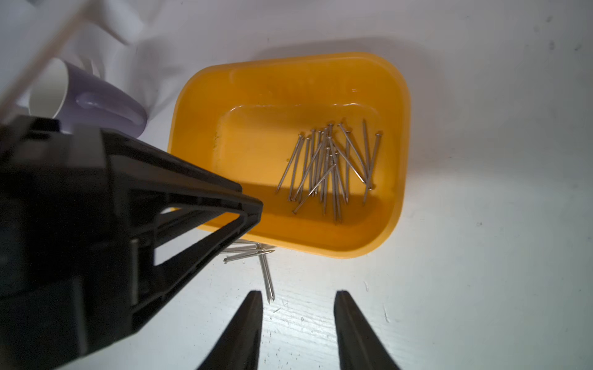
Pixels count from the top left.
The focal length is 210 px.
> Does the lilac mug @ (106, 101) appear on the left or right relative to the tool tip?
Left.
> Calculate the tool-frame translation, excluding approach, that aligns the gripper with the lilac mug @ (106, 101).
Left: 25.1 centimeters, up: 5.5 centimeters.
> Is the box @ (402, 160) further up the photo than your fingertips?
Yes.
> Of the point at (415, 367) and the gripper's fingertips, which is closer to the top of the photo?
The gripper's fingertips.
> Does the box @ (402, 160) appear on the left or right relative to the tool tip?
Right.
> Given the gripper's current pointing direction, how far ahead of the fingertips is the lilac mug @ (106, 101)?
22.1 centimeters.
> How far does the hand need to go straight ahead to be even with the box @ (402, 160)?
8.9 centimeters.
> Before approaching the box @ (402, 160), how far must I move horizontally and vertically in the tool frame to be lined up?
Right: 8.0 centimeters, up: 3.0 centimeters.
